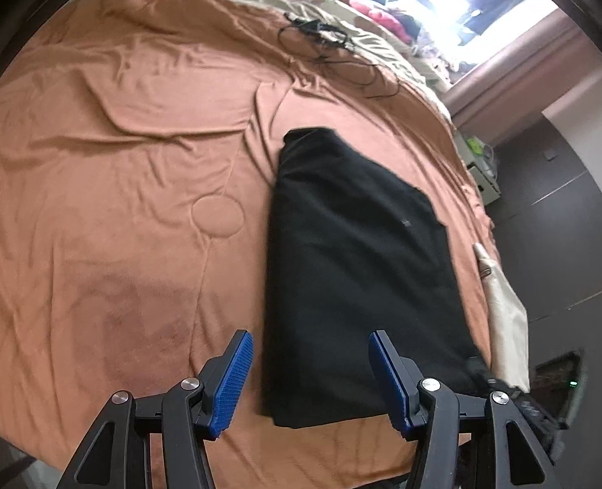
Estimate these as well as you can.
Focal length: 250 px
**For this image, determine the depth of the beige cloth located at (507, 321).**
43.4 cm

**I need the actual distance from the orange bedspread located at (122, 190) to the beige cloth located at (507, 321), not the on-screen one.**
75.0 cm

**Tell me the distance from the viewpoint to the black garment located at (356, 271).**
22.1 cm

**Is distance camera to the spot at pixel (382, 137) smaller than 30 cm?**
no

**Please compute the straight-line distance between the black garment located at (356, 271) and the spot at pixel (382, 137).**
44.5 cm

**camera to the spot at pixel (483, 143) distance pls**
124.2 cm

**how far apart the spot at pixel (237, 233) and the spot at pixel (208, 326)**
9.7 cm

